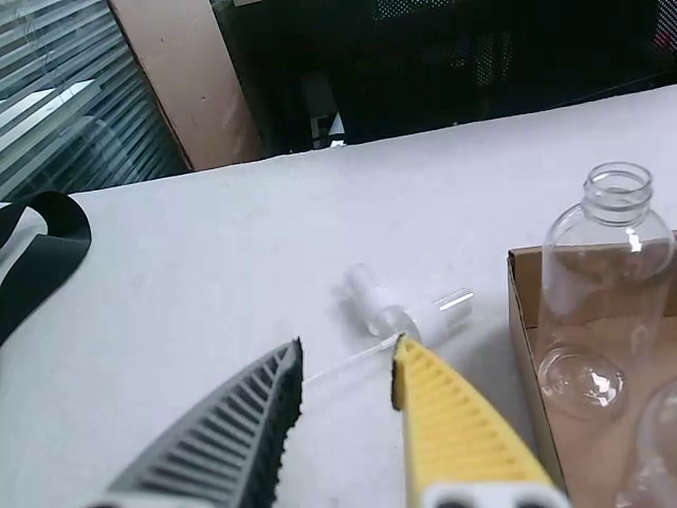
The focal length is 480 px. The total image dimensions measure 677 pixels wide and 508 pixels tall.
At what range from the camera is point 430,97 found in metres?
0.60

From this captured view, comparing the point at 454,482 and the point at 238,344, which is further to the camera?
the point at 238,344

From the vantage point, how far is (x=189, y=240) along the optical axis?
1.346 feet

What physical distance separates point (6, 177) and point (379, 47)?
607 mm

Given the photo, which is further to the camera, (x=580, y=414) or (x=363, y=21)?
(x=363, y=21)

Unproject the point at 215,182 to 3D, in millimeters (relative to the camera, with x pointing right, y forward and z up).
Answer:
(-124, 481, 73)

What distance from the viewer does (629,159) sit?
0.36 meters

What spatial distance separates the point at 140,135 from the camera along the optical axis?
42.44 inches

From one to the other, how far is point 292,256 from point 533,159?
209mm

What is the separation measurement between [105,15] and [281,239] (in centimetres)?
93.8

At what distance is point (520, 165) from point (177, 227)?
0.982 ft

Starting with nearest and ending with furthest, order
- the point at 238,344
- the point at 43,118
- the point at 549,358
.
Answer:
the point at 549,358
the point at 238,344
the point at 43,118

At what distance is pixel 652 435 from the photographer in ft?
0.68

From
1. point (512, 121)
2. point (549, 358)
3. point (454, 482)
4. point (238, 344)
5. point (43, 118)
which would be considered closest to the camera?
point (454, 482)

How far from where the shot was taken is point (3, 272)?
42.9cm

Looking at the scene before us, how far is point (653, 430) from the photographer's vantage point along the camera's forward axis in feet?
0.69

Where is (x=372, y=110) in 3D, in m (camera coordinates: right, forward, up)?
(0.046, 0.645, 0.195)

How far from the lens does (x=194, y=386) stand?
11.25 inches

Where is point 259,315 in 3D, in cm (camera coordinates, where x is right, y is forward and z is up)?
(-5.3, 32.0, -4.1)

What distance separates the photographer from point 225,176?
48.6 centimetres

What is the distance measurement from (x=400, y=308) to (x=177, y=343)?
0.15m

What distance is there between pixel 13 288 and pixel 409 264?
0.32 meters

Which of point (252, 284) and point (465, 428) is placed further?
point (252, 284)
